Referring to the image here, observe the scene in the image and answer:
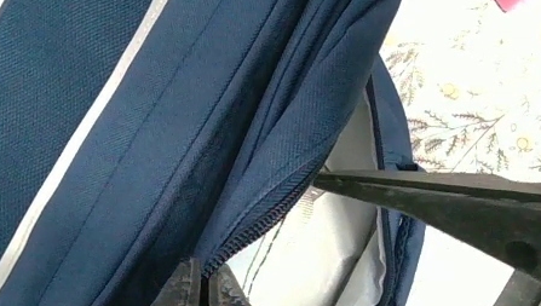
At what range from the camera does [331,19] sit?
0.653ft

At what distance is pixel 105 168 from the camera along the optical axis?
0.665 ft

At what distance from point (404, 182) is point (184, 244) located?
88mm

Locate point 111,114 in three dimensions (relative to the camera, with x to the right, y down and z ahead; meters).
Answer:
(-0.066, -0.016, 0.212)

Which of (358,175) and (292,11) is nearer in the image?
(358,175)

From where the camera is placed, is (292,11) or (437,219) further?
(292,11)

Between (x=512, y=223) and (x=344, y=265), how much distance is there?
0.221m

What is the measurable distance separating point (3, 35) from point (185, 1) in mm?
97

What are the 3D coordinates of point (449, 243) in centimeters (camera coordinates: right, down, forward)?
(13.0, 6.8, 39.3)

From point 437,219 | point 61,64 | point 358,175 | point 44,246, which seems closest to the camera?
point 437,219

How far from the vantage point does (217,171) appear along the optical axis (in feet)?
0.655

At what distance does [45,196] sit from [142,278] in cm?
5.6

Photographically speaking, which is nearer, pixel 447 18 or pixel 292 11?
pixel 292 11

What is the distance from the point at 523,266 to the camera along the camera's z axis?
0.405ft

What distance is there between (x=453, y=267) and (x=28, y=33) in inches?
12.65

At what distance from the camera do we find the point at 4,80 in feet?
0.775

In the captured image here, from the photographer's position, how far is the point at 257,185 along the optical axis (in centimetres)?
15.0

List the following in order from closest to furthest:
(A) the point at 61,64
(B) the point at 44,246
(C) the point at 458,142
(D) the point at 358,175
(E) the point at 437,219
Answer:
1. (E) the point at 437,219
2. (D) the point at 358,175
3. (B) the point at 44,246
4. (A) the point at 61,64
5. (C) the point at 458,142

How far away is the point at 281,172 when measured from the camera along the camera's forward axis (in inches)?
6.03

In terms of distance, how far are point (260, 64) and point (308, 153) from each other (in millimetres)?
56

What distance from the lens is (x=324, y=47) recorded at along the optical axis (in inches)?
7.53

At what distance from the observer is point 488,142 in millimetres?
416

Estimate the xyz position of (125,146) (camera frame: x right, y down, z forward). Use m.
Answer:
(-0.058, -0.002, 0.204)
